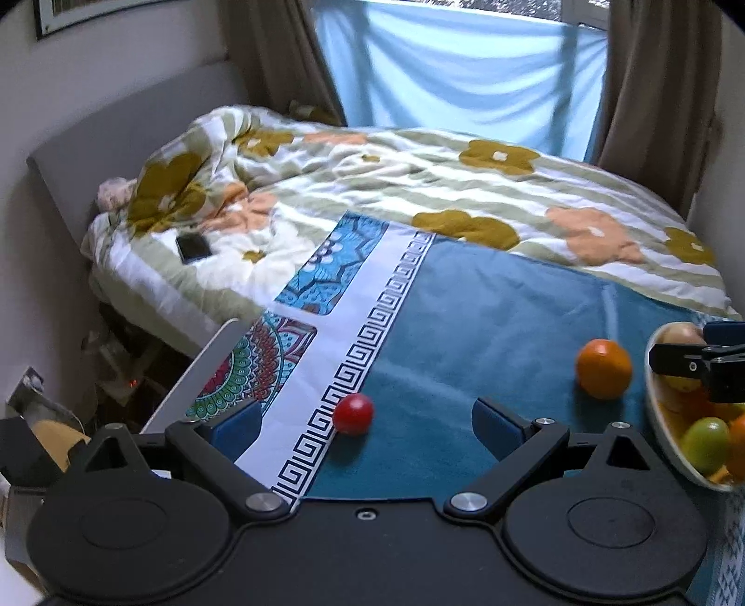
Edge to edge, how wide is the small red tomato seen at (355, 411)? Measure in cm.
3.0 cm
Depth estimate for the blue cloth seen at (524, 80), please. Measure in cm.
115.7 cm
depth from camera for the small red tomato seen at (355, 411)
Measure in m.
0.264 m
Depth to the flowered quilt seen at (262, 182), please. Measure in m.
1.026 m
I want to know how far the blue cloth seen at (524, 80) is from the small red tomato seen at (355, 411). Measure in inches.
64.0 in
